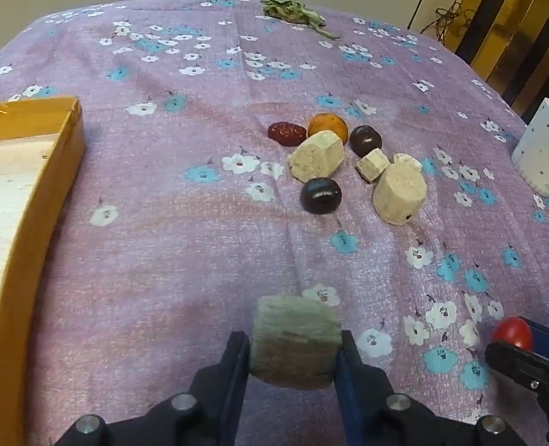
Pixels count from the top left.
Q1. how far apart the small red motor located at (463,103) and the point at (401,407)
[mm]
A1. I'd need a view that shows the small red motor, and this one doesn't.

Q2. Locate the red date and estimate the distance from the camera (mm).
A2. (286,133), 242 mm

Q3. Point to a grey-beige block.
A3. (297,341)

Q4. I want the one farther from the camera, the point at (362,151) or the yellow-rimmed box.
A4. The point at (362,151).

